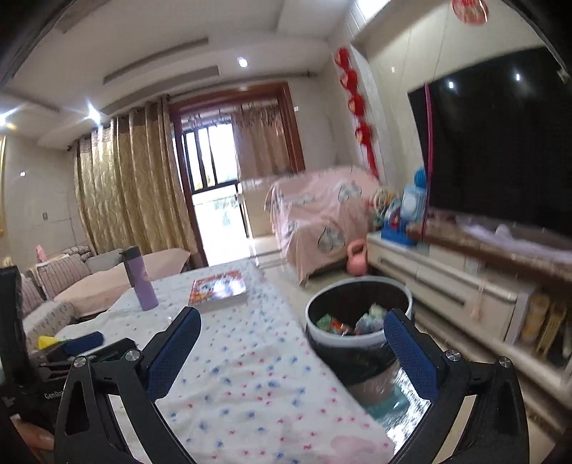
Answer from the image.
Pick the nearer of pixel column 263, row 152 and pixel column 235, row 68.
pixel column 235, row 68
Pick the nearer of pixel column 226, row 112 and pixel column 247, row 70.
pixel column 247, row 70
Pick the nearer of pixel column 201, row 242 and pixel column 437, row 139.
pixel column 437, row 139
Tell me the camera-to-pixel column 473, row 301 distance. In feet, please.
2.1
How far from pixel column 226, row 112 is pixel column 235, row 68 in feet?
3.3
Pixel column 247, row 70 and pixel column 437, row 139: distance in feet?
7.2
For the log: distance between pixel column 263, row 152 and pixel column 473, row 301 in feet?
11.9
